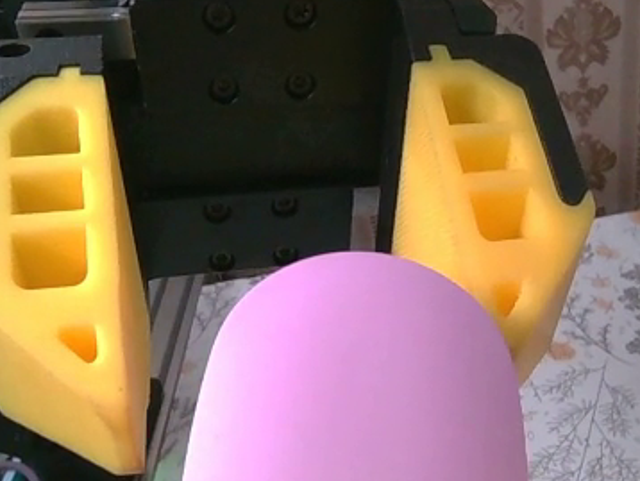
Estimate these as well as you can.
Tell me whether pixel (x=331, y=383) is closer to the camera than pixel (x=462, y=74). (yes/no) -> Yes.
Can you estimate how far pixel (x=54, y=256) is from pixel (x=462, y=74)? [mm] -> Roughly 76 mm.
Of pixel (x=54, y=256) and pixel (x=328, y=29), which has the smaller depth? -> Pixel (x=54, y=256).
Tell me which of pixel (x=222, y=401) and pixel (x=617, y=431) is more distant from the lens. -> Pixel (x=617, y=431).
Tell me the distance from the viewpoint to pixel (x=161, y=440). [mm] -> Roughly 536 mm.
